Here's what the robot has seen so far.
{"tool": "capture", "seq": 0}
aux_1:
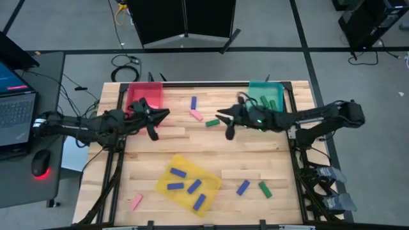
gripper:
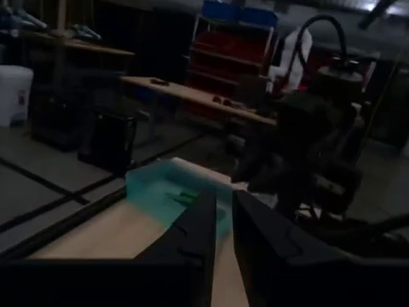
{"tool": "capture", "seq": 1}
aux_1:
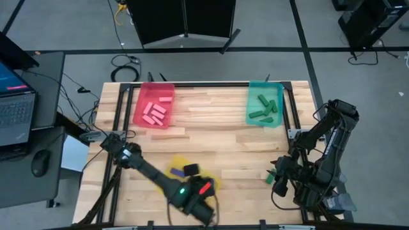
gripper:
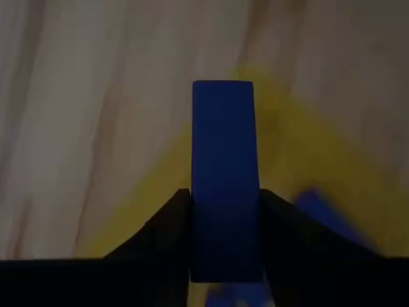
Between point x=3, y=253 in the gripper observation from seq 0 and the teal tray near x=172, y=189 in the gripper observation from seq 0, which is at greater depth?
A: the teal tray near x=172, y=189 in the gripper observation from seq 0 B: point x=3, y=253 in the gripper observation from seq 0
A
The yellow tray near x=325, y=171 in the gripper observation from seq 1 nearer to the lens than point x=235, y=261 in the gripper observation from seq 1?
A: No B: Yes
A
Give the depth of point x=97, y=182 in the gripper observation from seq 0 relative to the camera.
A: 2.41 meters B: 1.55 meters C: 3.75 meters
A
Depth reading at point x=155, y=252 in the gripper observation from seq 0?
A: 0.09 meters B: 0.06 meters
B
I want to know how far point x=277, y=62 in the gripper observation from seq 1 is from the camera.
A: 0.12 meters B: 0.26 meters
B
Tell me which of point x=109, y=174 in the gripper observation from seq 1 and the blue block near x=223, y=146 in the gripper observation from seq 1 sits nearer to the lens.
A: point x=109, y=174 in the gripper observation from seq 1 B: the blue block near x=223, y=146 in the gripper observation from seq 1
B
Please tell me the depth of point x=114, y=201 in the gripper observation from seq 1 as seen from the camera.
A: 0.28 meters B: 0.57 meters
A
